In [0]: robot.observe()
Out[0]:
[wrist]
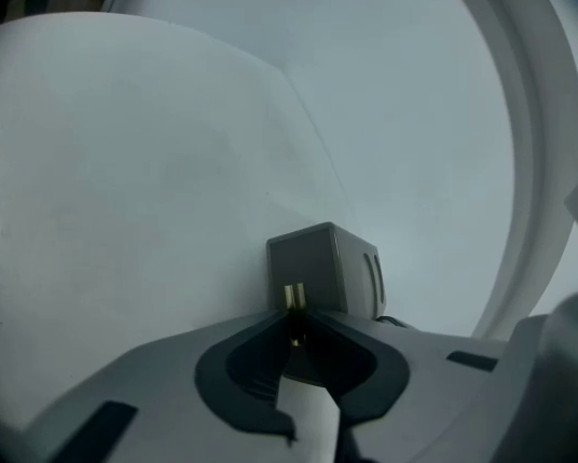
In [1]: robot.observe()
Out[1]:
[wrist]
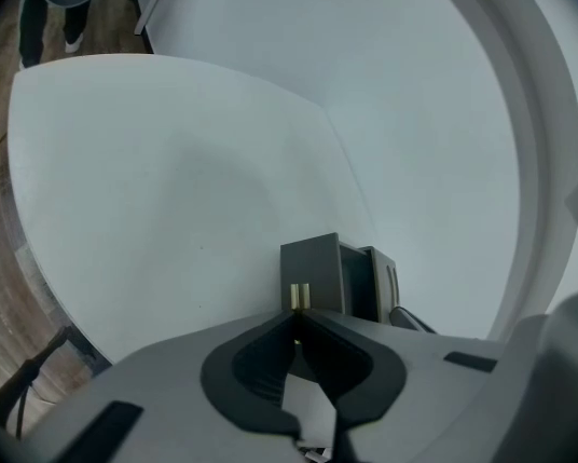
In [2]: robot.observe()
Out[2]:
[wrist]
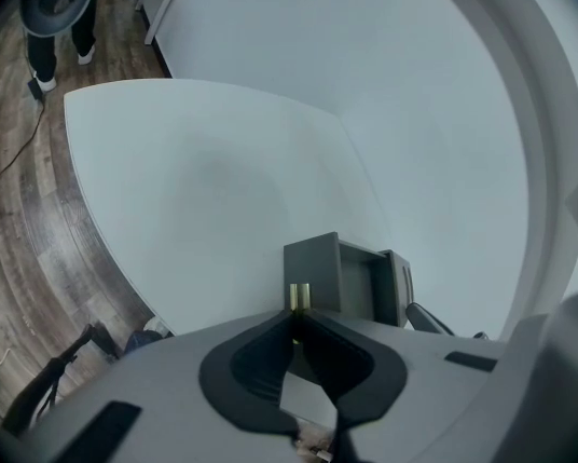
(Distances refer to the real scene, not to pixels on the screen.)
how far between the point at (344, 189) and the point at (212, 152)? 10.7 in
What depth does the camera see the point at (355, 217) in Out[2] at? 13.3 in
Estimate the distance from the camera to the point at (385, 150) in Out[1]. 16.4 in
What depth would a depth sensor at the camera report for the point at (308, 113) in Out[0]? 15.0 in
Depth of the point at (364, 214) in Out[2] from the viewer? 15.2 in
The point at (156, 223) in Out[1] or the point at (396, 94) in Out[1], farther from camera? the point at (396, 94) in Out[1]
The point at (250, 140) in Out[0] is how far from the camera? 7.2 in
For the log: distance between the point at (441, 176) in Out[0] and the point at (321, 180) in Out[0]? 14.1 in
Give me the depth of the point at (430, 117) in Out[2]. 12.6 in
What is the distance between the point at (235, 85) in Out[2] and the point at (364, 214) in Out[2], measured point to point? 14.8 in
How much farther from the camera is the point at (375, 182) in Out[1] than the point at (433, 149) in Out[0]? 6.6 in
